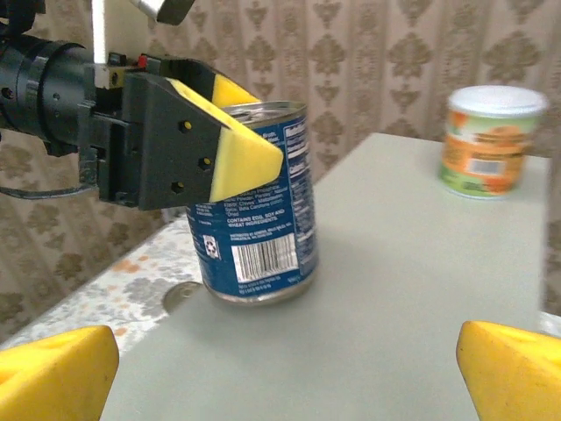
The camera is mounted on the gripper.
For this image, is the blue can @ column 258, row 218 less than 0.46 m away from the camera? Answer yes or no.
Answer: yes
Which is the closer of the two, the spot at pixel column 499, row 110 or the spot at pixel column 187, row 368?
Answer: the spot at pixel column 187, row 368
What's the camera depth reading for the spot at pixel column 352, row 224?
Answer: 0.307 m
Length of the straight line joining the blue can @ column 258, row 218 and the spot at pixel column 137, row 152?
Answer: 0.069 m
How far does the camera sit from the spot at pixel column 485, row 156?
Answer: 0.302 m
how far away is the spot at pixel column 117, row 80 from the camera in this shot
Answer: 0.163 m
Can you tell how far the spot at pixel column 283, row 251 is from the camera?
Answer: 0.201 m
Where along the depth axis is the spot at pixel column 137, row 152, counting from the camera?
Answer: 0.153 m
